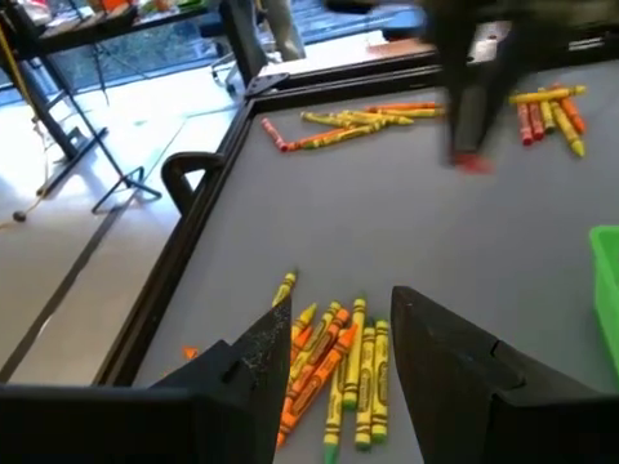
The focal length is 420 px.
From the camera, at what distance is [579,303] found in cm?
27.7

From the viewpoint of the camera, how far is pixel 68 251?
1.933 meters

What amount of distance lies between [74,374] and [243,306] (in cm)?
135.4

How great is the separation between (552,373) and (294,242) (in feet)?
1.050

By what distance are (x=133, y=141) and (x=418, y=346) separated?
2.926 meters

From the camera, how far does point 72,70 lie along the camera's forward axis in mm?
3298

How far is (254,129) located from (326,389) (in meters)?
0.382

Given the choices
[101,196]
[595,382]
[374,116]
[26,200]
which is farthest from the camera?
[26,200]

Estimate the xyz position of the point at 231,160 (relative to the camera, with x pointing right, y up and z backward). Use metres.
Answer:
(-0.095, 0.086, -0.501)

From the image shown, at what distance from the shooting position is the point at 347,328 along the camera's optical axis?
0.300 m

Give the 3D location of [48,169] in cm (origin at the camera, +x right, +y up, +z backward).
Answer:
(-168.3, 40.3, -261.1)

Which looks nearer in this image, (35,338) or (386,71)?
(386,71)

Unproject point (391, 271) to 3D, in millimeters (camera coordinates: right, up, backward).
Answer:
(64, -31, -332)

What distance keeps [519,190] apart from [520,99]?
0.455 ft

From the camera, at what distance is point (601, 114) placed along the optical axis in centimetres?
41.4

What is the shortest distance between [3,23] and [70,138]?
1.013m

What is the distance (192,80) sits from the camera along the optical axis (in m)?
3.261

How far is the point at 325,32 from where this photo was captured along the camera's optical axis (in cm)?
280.7

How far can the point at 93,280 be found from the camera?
173.6cm

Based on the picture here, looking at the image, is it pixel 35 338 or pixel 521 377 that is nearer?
pixel 521 377

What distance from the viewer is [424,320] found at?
0.083 m

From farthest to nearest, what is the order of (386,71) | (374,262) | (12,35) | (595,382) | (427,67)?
(12,35)
(386,71)
(427,67)
(374,262)
(595,382)

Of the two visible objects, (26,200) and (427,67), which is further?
(26,200)
